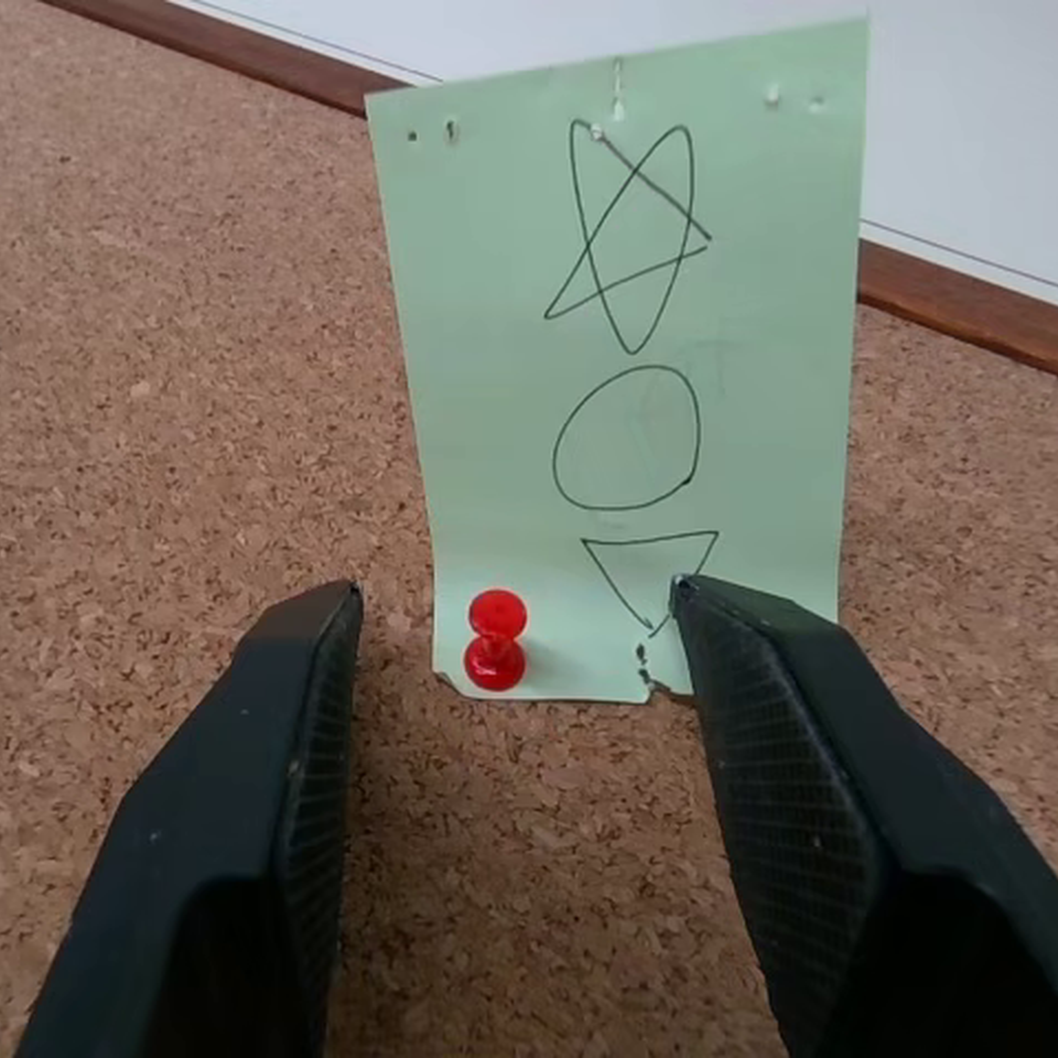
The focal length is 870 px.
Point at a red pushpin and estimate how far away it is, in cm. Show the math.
Position in the image: (494, 660)
Opposite edges: (494, 589), (494, 691)
Size in the image = 691 − 589 = 102 px
Real size ≈ 1.2 cm
Depth = focal length × real size ÷ size in the image = 870 × 1.2 ÷ 102 = 10.2 cm
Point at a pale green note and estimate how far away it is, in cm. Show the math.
Position in the image: (631, 402)
Opposite edges: (616, 60), (678, 574)
Size in the image = √((678 − 616)² + (574 − 60)²) = 518 px
Real size ≈ 5.8 cm
Depth = focal length × real size ÷ size in the image = 870 × 5.8 ÷ 518 = 9.7 cm
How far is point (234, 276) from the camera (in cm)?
15.9
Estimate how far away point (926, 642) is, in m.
0.11
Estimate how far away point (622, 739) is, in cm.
10.2
